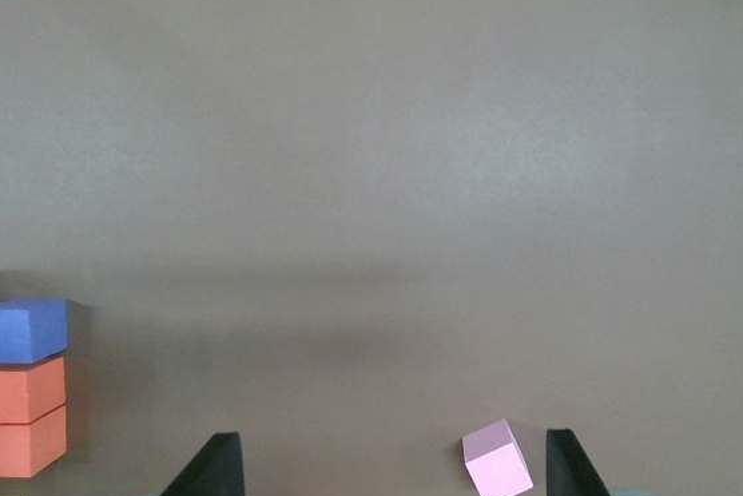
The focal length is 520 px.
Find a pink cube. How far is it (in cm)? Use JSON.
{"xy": [496, 464], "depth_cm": 58.6}
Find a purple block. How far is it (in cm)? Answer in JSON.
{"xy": [32, 324], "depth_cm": 57.0}
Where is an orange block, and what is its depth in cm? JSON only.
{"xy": [32, 393], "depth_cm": 58.0}
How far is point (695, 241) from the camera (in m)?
0.621
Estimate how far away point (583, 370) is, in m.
0.636
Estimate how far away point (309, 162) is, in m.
0.612
